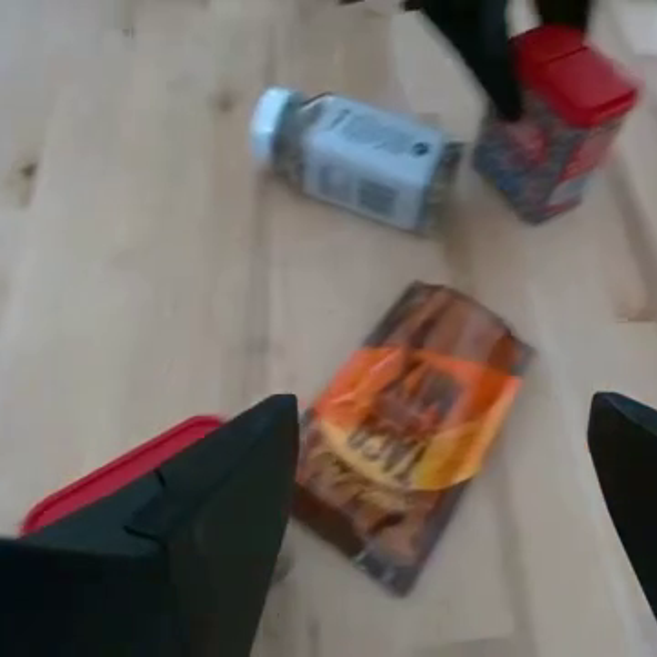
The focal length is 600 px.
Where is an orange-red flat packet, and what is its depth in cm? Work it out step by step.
Pixel: (407, 433)
Edge pixels: (332, 545), (472, 300)
Apparent size = sqrt((472 - 332)^2 + (545 - 300)^2) = 282 px
True size ≈ 12.4 cm
Depth = focal length * true size / apparent size = 600 * 12.4 / 282 = 26.4 cm
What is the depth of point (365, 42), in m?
0.408
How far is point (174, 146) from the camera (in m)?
0.343
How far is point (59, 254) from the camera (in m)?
0.299
